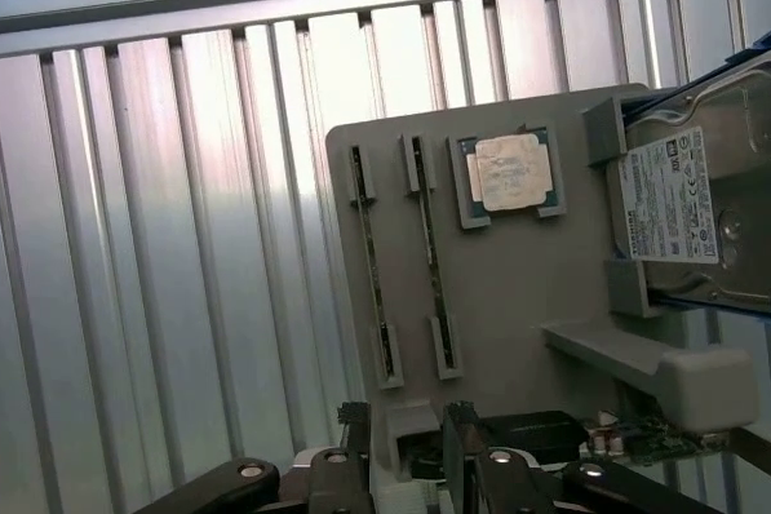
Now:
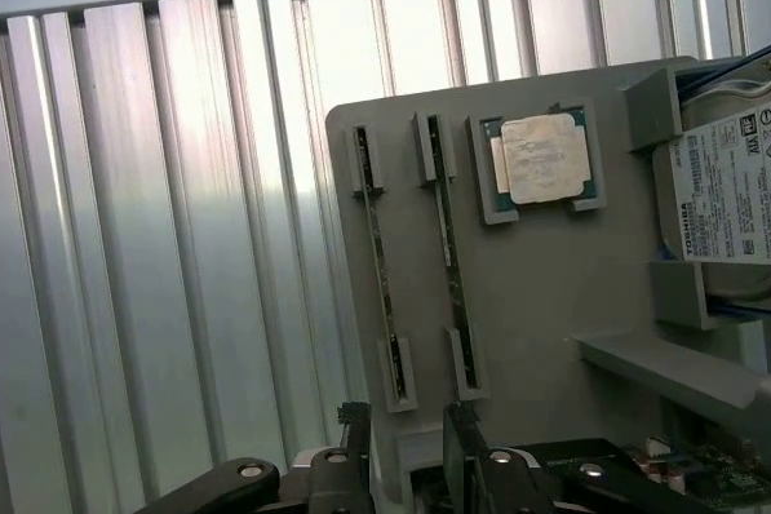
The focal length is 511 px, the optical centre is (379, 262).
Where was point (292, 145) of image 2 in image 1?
[296, 159]
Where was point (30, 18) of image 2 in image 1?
[72, 52]
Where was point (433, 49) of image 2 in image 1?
[418, 76]
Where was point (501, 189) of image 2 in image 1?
[475, 198]
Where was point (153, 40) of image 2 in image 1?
[177, 69]
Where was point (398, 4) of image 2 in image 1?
[388, 37]
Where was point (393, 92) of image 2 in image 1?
[383, 113]
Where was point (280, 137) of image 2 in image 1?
[286, 152]
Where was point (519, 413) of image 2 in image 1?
[492, 391]
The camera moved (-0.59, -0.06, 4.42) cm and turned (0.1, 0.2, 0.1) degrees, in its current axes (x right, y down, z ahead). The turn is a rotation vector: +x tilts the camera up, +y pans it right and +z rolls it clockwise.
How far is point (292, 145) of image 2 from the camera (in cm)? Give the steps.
In image 1: (296, 159)
Lens distortion: small
Corrected for the turn = (296, 159) rotated by (-0.1, -0.2, -0.1) degrees = (294, 160)
Shift in y = 160 − 145 = 15 px
Pixels from centre = 160 − 262 = -102 px
Depth = (focal length × move down − pixels from centre × move ahead) / shift = (511 × (-0.06) − (-102) × 4.42) / 15 = (-30.66 − (-450.84)) / 15 = 420.18 / 15 = 28.0 cm
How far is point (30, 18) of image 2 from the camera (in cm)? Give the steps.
In image 1: (72, 52)
Lens distortion: small
Corrected for the turn = (72, 52) rotated by (-0.1, -0.2, -0.1) degrees = (69, 53)
Shift in x = 69 − 30 = 39 px
Pixels from centre = 69 − 379 = -310 px
Depth = (focal length × move right − pixels from centre × move ahead) / shift = (511 × (-0.59) − (-310) × 4.42) / 39 = (-301.49 − (-1370.2)) / 39 = 1068.71 / 39 = 27.4 cm
